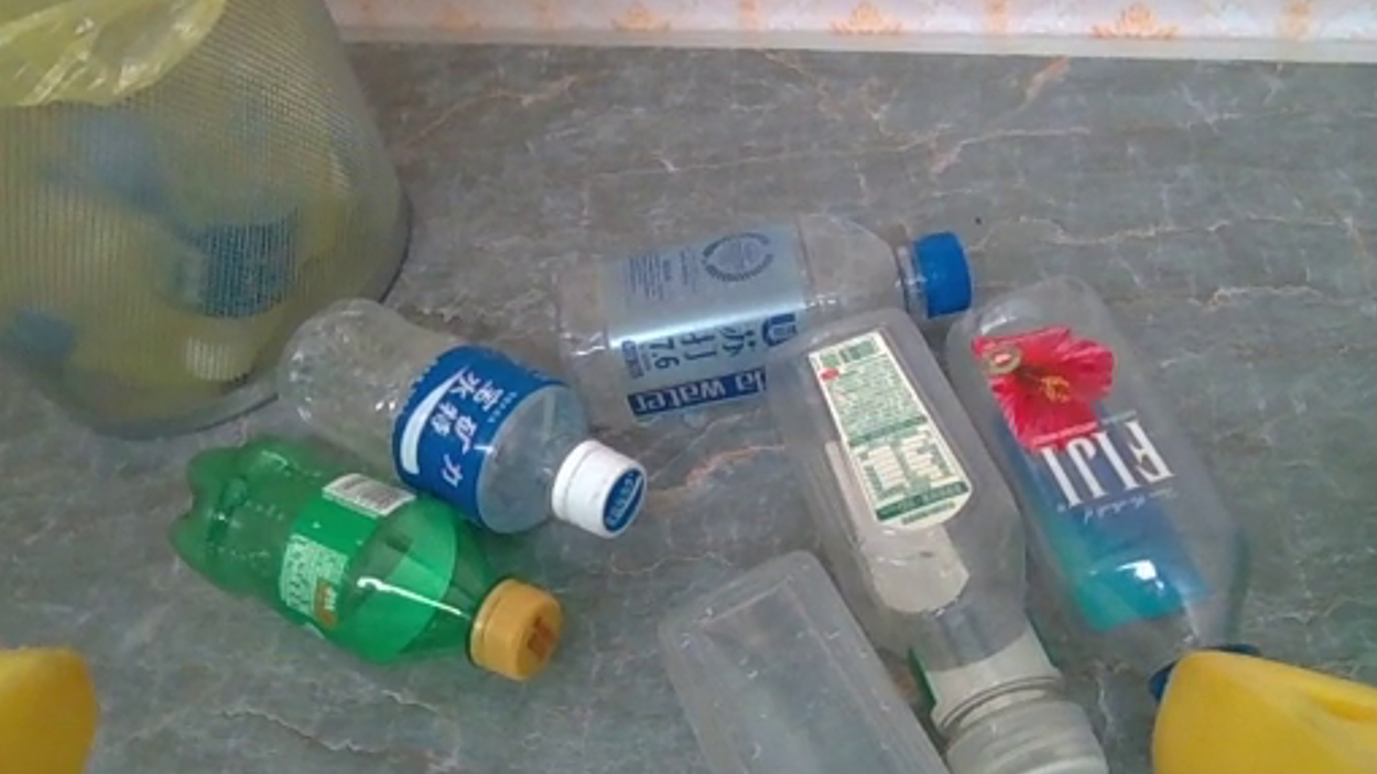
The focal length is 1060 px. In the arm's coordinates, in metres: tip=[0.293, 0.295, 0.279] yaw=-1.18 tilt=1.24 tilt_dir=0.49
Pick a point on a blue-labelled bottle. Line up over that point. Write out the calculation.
Blue-labelled bottle: pixel (458, 437)
Spot straight below the gripper: below the image
Gap right in the image ~ -0.116 m
Gap up in the image ~ 0.193 m
Image right, in the arm's axes = (cos(yaw), sin(yaw)) = (cos(-1.18), sin(-1.18)) = (0.381, -0.925)
Image up, in the arm's axes = (-sin(yaw), cos(yaw)) = (0.925, 0.381)
Move = gap right * image right + gap up * image up = -0.116 * (0.381, -0.925) + 0.193 * (0.925, 0.381) = (0.134, 0.181) m
New position = tip + move = (0.293, 0.295) + (0.134, 0.181) = (0.427, 0.476) m
Distance to move = sqrt(0.134**2 + 0.181**2) = 0.225 m
Already lined up (within 0.02 m)? 0.225 >= 0.02, so no
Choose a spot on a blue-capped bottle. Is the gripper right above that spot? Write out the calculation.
Blue-capped bottle: pixel (764, 328)
Spot straight below the gripper: below the image
Gap right in the image ~ -0.003 m
Gap up in the image ~ 0.232 m
Image right, in the arm's axes = (cos(yaw), sin(yaw)) = (cos(-1.18), sin(-1.18)) = (0.381, -0.925)
Image up, in the arm's axes = (-sin(yaw), cos(yaw)) = (0.925, 0.381)
Move = gap right * image right + gap up * image up = -0.003 * (0.381, -0.925) + 0.232 * (0.925, 0.381) = (0.213, 0.091) m
New position = tip + move = (0.293, 0.295) + (0.213, 0.091) = (0.506, 0.386) m
Distance to move = sqrt(0.213**2 + 0.091**2) = 0.232 m
Lined up (within 0.02 m)? 0.232 >= 0.02, so no
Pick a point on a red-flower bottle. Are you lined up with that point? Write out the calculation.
Red-flower bottle: pixel (1088, 480)
Spot straight below the gripper: below the image
Gap right in the image ~ 0.090 m
Gap up in the image ~ 0.147 m
Image right, in the arm's axes = (cos(yaw), sin(yaw)) = (cos(-1.18), sin(-1.18)) = (0.381, -0.925)
Image up, in the arm's axes = (-sin(yaw), cos(yaw)) = (0.925, 0.381)
Move = gap right * image right + gap up * image up = 0.090 * (0.381, -0.925) + 0.147 * (0.925, 0.381) = (0.170, -0.027) m
New position = tip + move = (0.293, 0.295) + (0.170, -0.027) = (0.463, 0.268) m
Distance to move = sqrt(0.170**2 + (-0.027)**2) = 0.172 m
Lined up (within 0.02 m)? 0.172 >= 0.02, so no
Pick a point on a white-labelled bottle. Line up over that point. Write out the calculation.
White-labelled bottle: pixel (913, 531)
Spot straight below the gripper: below the image
Gap right in the image ~ 0.035 m
Gap up in the image ~ 0.134 m
Image right, in the arm's axes = (cos(yaw), sin(yaw)) = (cos(-1.18), sin(-1.18)) = (0.381, -0.925)
Image up, in the arm's axes = (-sin(yaw), cos(yaw)) = (0.925, 0.381)
Move = gap right * image right + gap up * image up = 0.035 * (0.381, -0.925) + 0.134 * (0.925, 0.381) = (0.137, 0.019) m
New position = tip + move = (0.293, 0.295) + (0.137, 0.019) = (0.430, 0.314) m
Distance to move = sqrt(0.137**2 + 0.019**2) = 0.138 m
Already lined up (within 0.02 m)? 0.138 >= 0.02, so no
